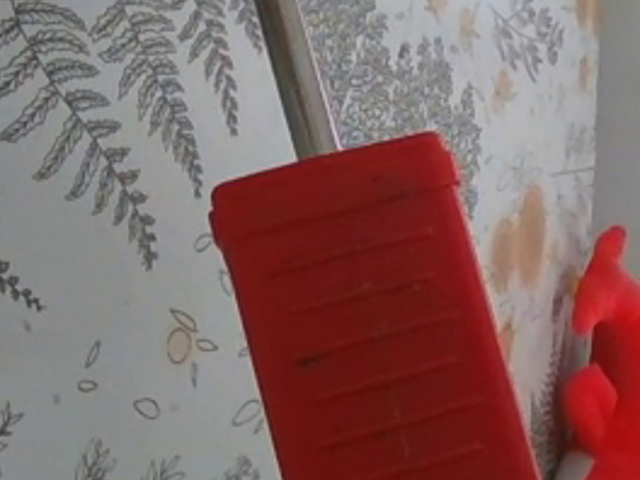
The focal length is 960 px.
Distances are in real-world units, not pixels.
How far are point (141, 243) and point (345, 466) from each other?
117 mm

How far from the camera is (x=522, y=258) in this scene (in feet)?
1.332

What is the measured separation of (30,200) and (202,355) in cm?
5.8

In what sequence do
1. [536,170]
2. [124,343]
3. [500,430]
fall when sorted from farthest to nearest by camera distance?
[536,170], [124,343], [500,430]

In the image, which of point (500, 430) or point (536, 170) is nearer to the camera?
point (500, 430)

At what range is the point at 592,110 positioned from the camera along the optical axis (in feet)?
1.684

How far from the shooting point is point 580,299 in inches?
18.07

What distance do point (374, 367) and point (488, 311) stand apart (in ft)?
0.034

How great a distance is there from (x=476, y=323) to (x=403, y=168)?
0.014m

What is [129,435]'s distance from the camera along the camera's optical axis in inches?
7.28

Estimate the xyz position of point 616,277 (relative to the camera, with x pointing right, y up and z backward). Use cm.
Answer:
(14.8, -1.9, -46.5)

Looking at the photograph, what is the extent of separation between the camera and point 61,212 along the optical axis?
16.6 centimetres

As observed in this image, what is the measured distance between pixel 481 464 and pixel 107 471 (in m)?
0.121

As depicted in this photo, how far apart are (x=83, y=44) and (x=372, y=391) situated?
0.112 meters

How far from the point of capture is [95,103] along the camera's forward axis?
172mm

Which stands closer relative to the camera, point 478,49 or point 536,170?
point 478,49

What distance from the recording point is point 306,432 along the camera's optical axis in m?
0.075

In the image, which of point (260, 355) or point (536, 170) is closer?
point (260, 355)

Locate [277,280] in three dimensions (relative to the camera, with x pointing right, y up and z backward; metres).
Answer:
(-0.003, -0.003, -0.076)

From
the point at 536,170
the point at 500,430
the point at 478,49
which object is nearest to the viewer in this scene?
the point at 500,430

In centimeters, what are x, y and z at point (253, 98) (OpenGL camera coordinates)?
(-1.4, 3.2, -21.4)

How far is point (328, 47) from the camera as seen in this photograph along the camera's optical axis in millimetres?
244

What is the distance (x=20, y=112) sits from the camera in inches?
6.18
